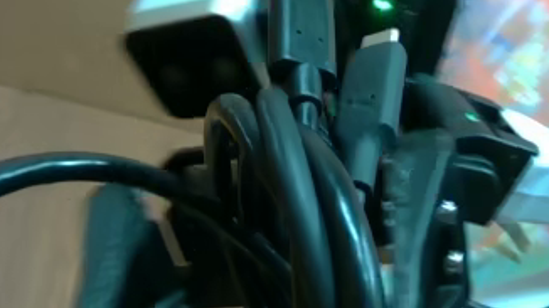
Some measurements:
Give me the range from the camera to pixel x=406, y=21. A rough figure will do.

~258 mm

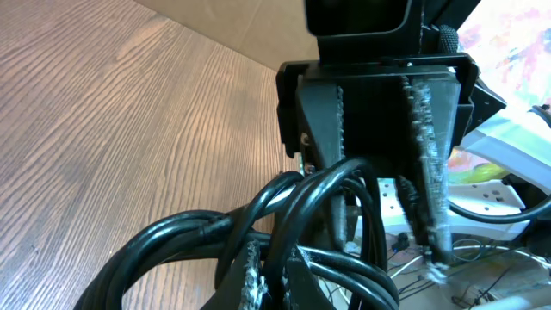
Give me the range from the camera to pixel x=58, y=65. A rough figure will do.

~471 mm

